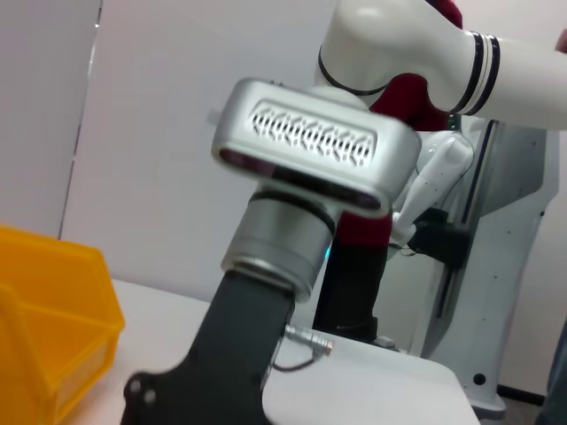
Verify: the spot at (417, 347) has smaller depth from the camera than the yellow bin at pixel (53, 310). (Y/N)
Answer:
N
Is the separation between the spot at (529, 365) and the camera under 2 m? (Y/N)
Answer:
N
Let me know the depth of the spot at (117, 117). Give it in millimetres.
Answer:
Depth: 796 mm.
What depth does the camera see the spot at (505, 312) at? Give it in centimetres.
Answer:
About 193.9 cm.
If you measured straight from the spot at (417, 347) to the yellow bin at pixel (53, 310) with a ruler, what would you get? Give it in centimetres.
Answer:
186.6 cm
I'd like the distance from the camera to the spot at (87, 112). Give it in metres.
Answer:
It's roughly 0.799 m from the lens.
